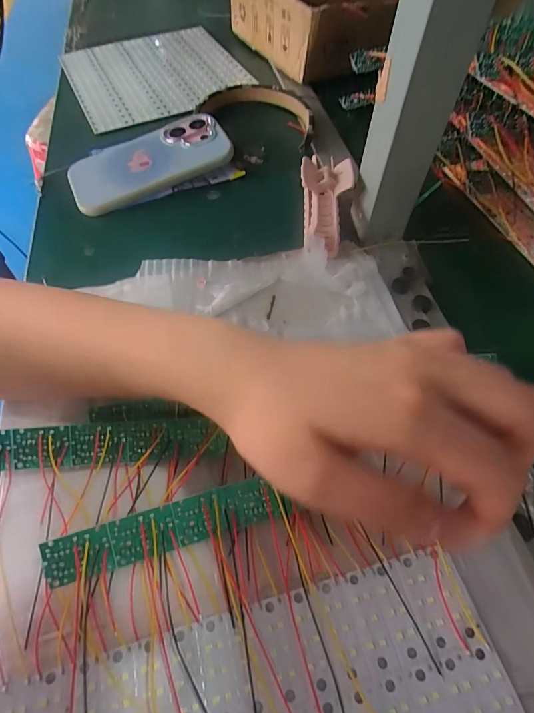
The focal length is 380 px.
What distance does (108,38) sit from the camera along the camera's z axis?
0.572 m

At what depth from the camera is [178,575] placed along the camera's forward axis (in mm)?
211

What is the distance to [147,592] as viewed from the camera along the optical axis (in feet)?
0.676

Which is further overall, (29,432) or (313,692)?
(29,432)

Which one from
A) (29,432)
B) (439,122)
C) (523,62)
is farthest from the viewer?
(523,62)

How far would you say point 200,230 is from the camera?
1.496 ft

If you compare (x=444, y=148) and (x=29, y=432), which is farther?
(x=444, y=148)

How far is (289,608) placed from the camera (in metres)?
0.203

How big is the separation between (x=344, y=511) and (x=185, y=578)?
12.4 centimetres

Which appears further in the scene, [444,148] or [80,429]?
[444,148]

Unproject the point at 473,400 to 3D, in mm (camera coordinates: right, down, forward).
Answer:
(76, 16, 139)

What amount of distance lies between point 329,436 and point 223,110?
0.484 meters

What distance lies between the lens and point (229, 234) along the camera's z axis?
0.468 meters

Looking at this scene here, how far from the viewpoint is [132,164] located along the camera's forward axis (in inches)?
15.16

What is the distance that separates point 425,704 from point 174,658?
0.408 feet

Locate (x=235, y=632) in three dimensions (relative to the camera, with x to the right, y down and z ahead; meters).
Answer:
(-0.017, 0.144, 0.198)

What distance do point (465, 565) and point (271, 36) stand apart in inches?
25.04

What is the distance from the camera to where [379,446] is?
135 millimetres

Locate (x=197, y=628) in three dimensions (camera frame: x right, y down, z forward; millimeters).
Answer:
(-37, 143, 200)

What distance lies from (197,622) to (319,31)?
59.4cm

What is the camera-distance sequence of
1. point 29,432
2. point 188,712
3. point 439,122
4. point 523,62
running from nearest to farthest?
point 188,712 < point 29,432 < point 439,122 < point 523,62

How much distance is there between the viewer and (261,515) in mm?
221

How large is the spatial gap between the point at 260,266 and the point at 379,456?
0.769 ft
